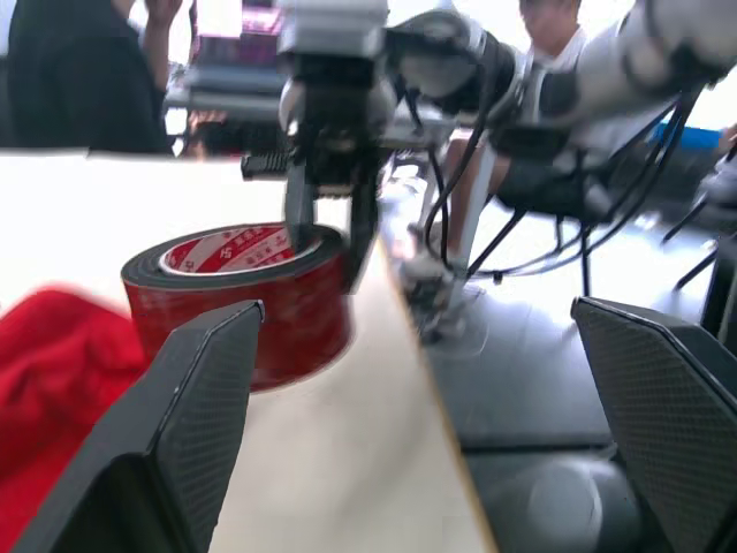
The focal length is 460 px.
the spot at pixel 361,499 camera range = 23.8 cm
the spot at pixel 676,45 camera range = 28.2 cm
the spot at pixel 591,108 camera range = 35.5 cm
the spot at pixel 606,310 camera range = 8.7 cm
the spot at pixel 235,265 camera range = 27.1 cm
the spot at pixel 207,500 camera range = 6.5 cm
